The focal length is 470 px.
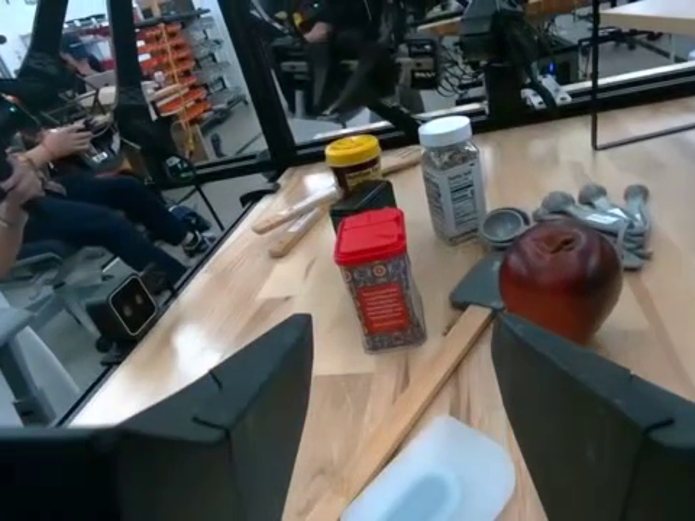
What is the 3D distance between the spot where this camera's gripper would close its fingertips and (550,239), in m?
0.184

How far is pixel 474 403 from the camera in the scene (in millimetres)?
266

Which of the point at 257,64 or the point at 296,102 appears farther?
the point at 257,64

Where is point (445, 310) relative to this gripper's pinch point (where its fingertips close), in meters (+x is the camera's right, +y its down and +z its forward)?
(0.060, 0.019, 0.247)

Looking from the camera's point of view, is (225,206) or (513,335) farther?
(225,206)

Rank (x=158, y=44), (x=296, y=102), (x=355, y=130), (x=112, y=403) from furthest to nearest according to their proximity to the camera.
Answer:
(x=158, y=44) > (x=355, y=130) > (x=296, y=102) > (x=112, y=403)

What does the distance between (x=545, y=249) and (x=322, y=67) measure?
0.311 metres

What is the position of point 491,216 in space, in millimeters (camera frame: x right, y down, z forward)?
(129, -39, 414)

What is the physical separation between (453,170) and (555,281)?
178 mm

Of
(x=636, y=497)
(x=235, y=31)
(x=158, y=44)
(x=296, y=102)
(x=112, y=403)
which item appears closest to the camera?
(x=636, y=497)

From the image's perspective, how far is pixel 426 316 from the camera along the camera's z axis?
355 mm

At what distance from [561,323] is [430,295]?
0.130 metres

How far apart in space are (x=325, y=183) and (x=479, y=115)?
26.3 cm

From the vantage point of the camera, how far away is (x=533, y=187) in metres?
0.497

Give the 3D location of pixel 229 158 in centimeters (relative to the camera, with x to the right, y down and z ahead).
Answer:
(-21.8, -18.9, 87.9)

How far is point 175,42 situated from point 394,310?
4.246 m

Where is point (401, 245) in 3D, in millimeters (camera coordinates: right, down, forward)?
(34, -10, 295)

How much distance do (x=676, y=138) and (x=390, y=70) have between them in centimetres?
33.2

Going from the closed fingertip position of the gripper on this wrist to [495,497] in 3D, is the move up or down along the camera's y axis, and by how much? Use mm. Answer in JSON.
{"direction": "down", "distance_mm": 91}

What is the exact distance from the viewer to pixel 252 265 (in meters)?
0.512

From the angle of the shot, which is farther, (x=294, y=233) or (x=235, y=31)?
(x=235, y=31)

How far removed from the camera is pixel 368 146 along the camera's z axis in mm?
406

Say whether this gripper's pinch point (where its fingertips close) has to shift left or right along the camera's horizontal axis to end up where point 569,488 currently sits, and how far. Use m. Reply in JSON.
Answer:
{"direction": "right", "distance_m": 0.022}

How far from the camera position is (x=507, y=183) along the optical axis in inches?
20.65

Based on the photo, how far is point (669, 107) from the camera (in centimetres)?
59.4

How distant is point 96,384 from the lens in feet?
1.287

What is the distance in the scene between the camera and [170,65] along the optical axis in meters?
3.892
